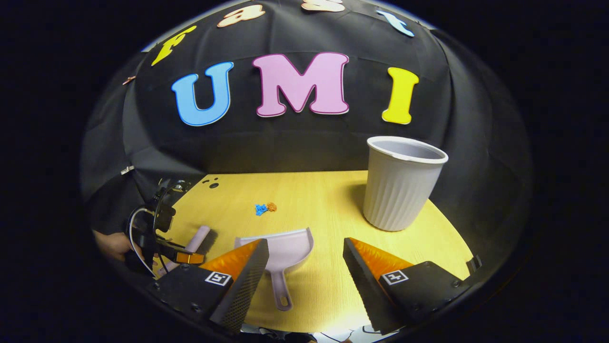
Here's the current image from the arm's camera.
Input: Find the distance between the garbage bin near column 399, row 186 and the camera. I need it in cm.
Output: 28 centimeters
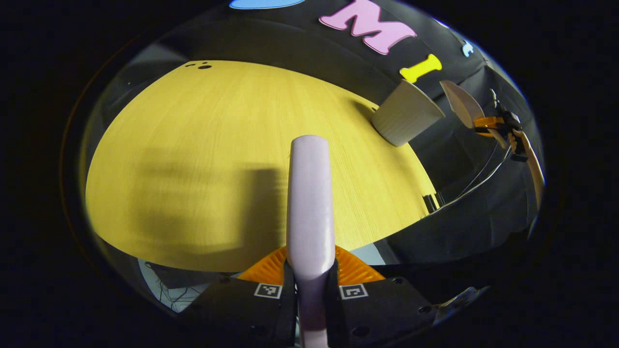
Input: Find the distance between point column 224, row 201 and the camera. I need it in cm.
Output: 16 centimeters
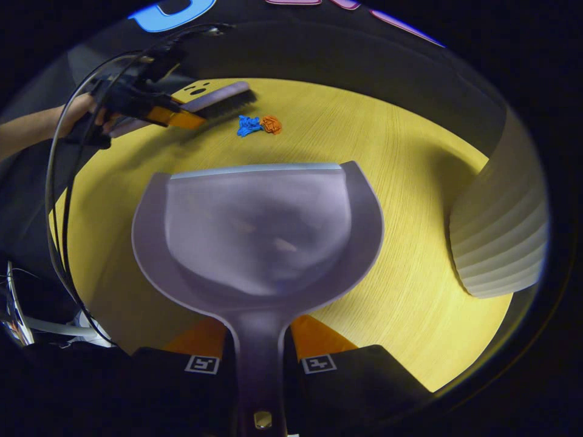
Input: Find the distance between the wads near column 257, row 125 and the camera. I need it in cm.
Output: 28 centimeters
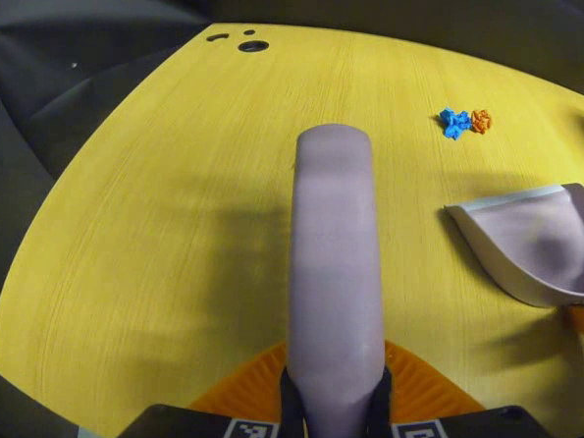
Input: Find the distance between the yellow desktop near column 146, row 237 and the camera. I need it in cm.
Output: 27 centimeters
